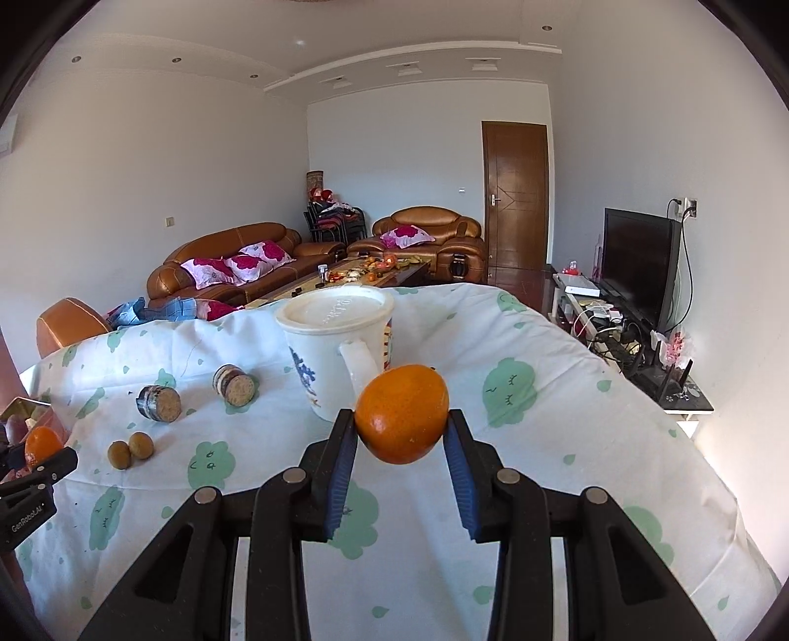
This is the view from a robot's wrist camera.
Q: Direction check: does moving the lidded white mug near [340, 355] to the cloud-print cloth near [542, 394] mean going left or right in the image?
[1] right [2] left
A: [1]
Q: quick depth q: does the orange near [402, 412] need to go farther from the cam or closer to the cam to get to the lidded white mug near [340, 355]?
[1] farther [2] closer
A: [1]
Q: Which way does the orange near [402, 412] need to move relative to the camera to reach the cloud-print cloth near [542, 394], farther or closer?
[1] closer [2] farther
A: [2]
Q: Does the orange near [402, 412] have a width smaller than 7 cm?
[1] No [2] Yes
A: [2]
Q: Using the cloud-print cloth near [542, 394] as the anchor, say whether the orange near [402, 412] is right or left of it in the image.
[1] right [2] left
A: [2]
